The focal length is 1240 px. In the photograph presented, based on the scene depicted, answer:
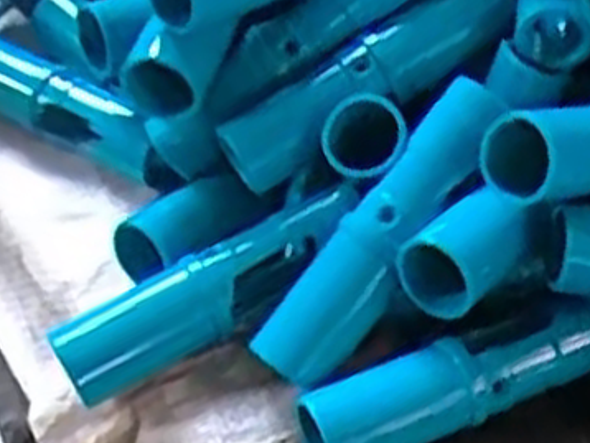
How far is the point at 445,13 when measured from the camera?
45.9 centimetres

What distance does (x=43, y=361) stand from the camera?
485 millimetres

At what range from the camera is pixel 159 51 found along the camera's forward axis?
44.5 centimetres

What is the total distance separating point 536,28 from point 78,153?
20.5 cm

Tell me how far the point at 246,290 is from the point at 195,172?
5.8 centimetres

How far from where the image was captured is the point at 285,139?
0.453m

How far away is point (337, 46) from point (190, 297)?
0.109m

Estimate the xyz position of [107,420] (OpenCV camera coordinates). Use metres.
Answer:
(-0.066, 0.071, 0.447)

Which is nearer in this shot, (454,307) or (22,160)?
(454,307)

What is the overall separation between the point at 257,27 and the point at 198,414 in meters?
0.145

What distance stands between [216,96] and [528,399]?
0.158 meters

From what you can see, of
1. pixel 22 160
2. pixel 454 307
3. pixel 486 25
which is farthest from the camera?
pixel 22 160

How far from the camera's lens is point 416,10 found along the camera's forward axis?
46.0cm

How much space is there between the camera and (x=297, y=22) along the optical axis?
0.465 m

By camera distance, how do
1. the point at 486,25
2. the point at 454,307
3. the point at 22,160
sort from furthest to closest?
the point at 22,160 > the point at 486,25 > the point at 454,307

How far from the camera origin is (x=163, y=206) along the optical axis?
0.467 meters

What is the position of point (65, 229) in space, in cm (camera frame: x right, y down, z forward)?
(-9.3, 0.3, 50.9)

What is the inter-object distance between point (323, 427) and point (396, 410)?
26 mm

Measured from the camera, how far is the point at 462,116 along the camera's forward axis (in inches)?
16.74

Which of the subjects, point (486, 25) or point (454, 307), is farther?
point (486, 25)

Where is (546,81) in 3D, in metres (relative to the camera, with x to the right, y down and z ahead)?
(0.092, -0.051, 0.447)

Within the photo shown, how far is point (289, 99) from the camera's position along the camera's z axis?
1.491 ft
